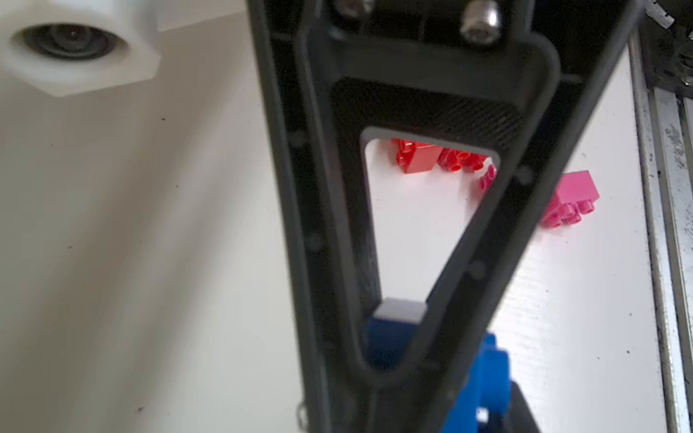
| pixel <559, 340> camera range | 28.2 cm. |
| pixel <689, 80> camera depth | 36.7 cm. |
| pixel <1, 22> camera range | 12.1 cm. |
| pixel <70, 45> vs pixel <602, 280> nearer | Pixel <70, 45>. |
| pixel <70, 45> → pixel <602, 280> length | 30.6 cm. |
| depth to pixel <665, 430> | 27.0 cm. |
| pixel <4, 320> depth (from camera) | 25.5 cm. |
